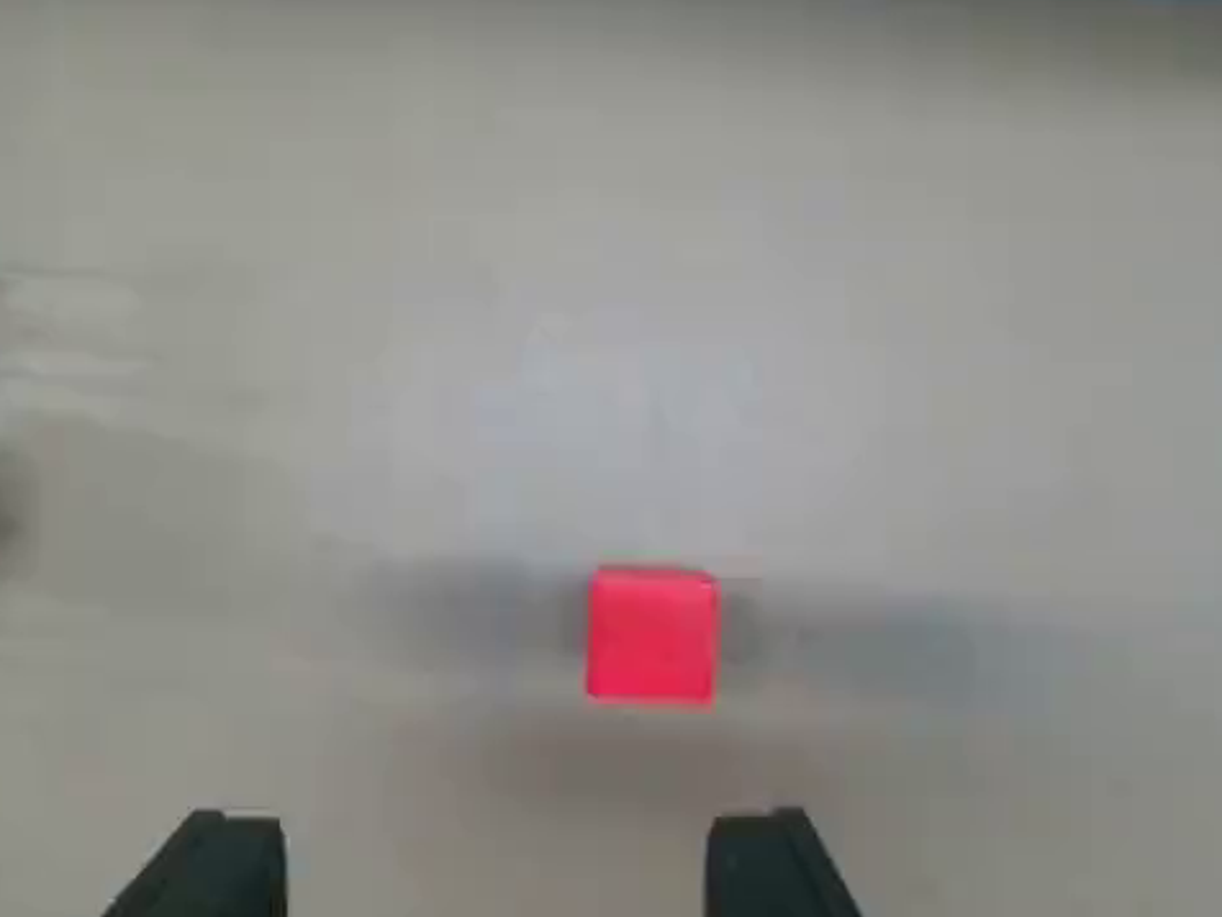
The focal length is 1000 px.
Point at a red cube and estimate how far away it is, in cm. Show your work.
Location: (653, 635)
Endpoints: (651, 705), (656, 569)
Apparent size = √((656 - 651)² + (705 - 569)²) = 136 px
True size ≈ 5.3 cm
Depth = focal length · true size / apparent size = 1000 · 5.3 / 136 = 39.0 cm
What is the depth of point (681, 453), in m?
0.489
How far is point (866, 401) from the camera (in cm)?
48.3
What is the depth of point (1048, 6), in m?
0.475
